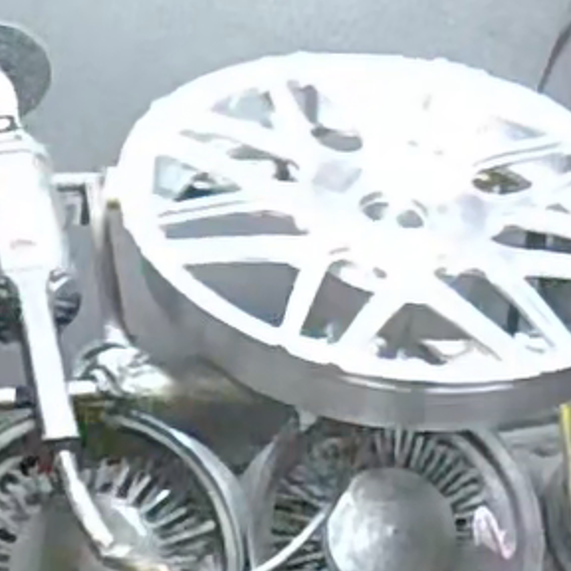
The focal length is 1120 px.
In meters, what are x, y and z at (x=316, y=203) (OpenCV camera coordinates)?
(0.028, -0.075, 1.012)

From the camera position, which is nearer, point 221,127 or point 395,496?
point 221,127

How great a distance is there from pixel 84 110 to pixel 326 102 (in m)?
0.336

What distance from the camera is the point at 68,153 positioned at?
4.512ft

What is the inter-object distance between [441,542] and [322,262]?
517mm

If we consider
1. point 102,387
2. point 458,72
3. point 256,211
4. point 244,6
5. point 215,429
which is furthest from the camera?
point 215,429

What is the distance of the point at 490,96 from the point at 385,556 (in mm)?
537

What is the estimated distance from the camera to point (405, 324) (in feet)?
3.210

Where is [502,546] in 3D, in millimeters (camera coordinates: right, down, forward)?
(255, 305, 1325)

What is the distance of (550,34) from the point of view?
1357 mm

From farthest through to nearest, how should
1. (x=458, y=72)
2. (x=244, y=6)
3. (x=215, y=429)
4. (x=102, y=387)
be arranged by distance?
1. (x=215, y=429)
2. (x=244, y=6)
3. (x=458, y=72)
4. (x=102, y=387)

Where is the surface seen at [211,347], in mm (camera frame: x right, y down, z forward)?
(-63, 53, 954)

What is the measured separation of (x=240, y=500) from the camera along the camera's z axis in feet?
4.045

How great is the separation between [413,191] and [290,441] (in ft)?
1.302

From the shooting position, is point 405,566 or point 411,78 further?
point 405,566

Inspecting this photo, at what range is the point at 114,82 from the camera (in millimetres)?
1330

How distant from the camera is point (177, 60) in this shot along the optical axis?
132.4 cm

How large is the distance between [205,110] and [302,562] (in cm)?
55.1

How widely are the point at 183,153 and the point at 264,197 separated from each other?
4.79 inches

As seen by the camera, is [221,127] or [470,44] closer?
[221,127]

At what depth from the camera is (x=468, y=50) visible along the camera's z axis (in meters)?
1.364

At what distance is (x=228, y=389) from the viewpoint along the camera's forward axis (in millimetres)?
968

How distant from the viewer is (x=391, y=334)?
38.28 inches
